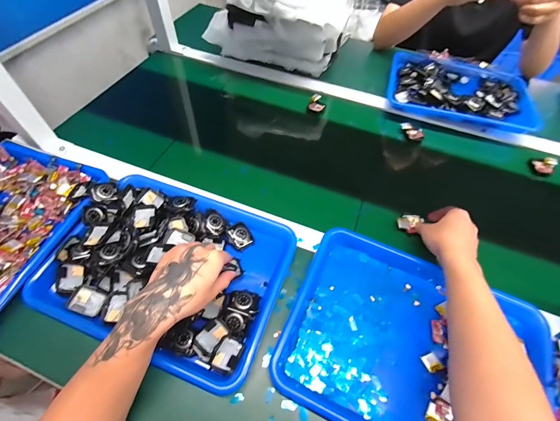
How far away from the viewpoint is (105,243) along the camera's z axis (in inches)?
16.64

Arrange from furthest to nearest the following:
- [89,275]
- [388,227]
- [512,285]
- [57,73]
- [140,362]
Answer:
[512,285], [57,73], [388,227], [89,275], [140,362]

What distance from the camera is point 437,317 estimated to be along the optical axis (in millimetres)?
418

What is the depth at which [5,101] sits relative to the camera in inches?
18.38

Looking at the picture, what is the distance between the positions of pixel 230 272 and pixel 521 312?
41.9cm

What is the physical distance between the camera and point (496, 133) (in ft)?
2.141

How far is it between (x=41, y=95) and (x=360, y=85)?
1266mm

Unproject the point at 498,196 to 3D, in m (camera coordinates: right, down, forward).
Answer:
(1.057, -0.068, 1.409)

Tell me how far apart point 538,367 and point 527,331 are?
4.5 cm

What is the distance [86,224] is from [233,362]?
30.3 cm

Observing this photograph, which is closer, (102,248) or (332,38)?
(102,248)

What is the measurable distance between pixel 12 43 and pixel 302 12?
2.973 feet

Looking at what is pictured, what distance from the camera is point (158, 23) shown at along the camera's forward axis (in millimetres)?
734

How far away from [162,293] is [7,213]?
1.143 feet

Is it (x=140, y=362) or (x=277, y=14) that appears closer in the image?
(x=140, y=362)

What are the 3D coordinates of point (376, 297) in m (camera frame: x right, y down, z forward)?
(0.143, 0.130, 0.430)

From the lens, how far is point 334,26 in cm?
61.0

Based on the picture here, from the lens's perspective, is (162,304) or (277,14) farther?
(277,14)

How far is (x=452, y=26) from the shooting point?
79.7cm

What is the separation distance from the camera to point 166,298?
0.307 m

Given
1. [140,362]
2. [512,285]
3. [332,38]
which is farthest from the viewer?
[512,285]

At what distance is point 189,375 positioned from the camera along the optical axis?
0.348 meters

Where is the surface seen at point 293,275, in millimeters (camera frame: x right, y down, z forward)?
(21, 103, 455)
